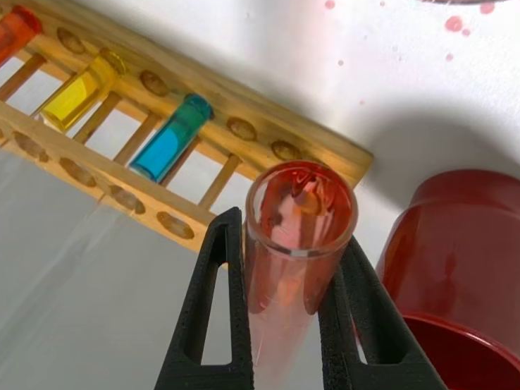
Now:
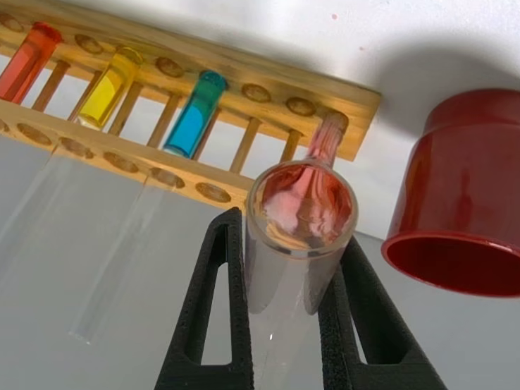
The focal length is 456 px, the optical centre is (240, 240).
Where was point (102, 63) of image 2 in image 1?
[81, 64]
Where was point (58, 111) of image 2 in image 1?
[22, 106]
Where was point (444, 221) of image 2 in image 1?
[426, 303]
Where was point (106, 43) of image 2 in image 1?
[89, 43]
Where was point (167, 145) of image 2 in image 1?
[134, 164]
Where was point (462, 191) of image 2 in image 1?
[449, 273]
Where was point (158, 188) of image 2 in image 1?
[114, 209]
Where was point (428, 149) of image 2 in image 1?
[414, 223]
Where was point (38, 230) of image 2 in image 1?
out of view
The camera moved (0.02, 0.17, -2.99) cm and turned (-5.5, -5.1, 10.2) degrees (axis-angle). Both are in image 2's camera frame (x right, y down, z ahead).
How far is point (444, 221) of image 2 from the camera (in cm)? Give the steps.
Match in image 1: (426, 303)
Lens distortion: small
Without the rotation = (426, 303) rotated by (5.5, 5.1, -10.2) degrees = (479, 222)
Disparity in x = 479 - 444 = 35 px
Pixels from centre = 479 - 240 = 239 px
Depth = (focal length * move right - pixels from centre * move ahead) / disparity = (456 * 0.02 - 239 * (-2.99)) / 35 = (9.12 - (-714.61)) / 35 = 723.73 / 35 = 20.7 cm
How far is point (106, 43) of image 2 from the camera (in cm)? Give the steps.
Match in image 1: (89, 43)
Lens distortion: small
Without the rotation = (89, 43) rotated by (5.5, 5.1, -10.2) degrees = (91, 23)
Disparity in y = 23 - 43 = -20 px
Pixels from centre = 23 - 240 = -217 px
Depth = (focal length * move down - pixels from centre * move ahead) / disparity = (456 * 0.17 - (-217) * (-2.99)) / (-20) = (77.52 - 648.83) / (-20) = -571.31 / (-20) = 28.6 cm
